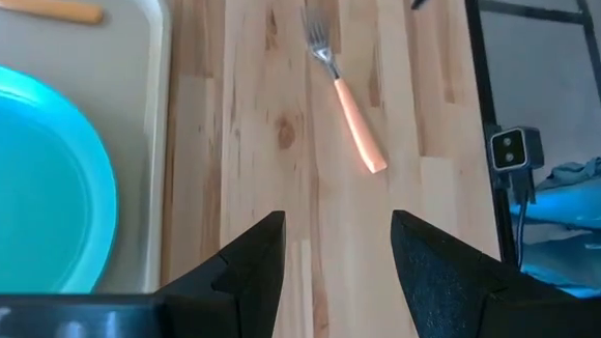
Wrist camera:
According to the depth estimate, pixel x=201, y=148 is 336 mm from the camera.
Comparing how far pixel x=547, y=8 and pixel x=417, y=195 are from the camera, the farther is pixel x=547, y=8.
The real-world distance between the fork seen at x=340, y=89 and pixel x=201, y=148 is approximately 163 mm.
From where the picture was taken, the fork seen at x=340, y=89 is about 374 mm away.
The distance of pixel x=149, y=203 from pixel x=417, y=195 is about 277 mm.
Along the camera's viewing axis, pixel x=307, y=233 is 341 mm out.
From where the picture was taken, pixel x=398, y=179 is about 376 mm away.
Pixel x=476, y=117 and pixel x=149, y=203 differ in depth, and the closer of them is pixel x=149, y=203.
